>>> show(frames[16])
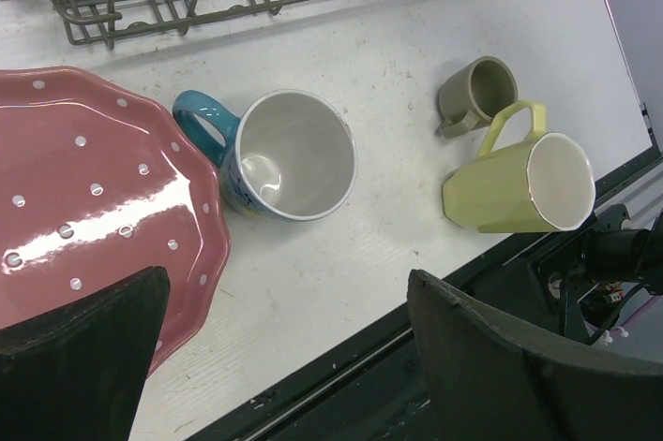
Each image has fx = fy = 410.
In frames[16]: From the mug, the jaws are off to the left as seen in the photo.
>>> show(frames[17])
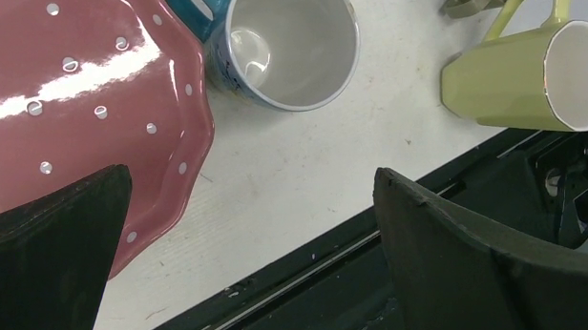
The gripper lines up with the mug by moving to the right.
